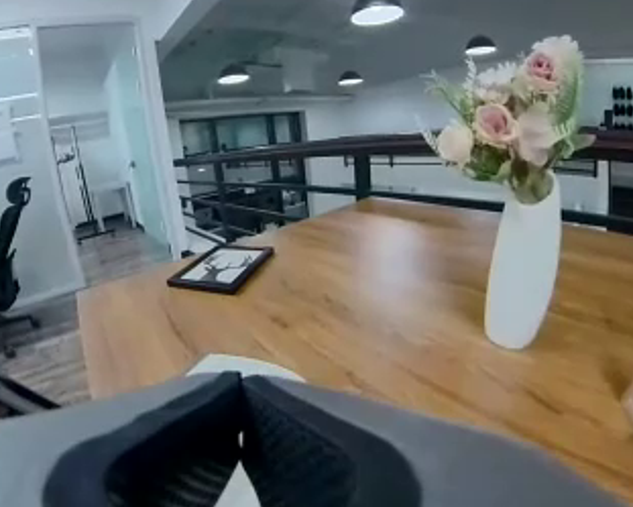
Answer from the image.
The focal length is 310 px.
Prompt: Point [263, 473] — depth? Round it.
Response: 9 centimetres.

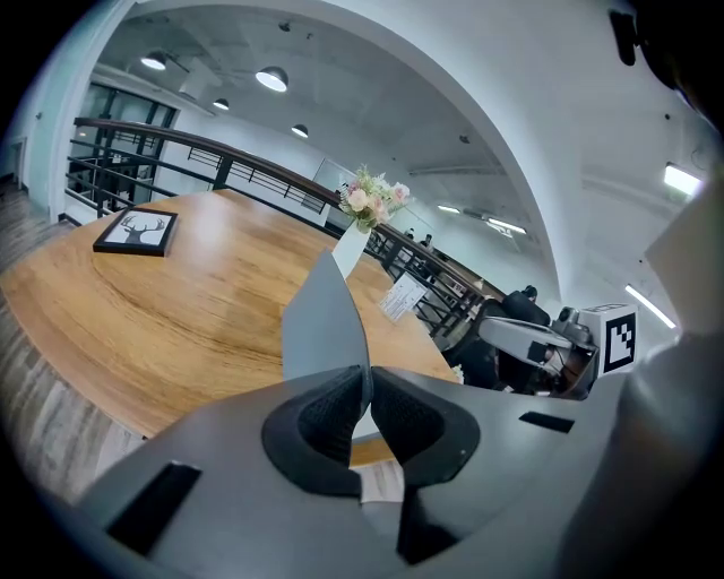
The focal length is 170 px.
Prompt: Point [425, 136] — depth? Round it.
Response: 318 centimetres.

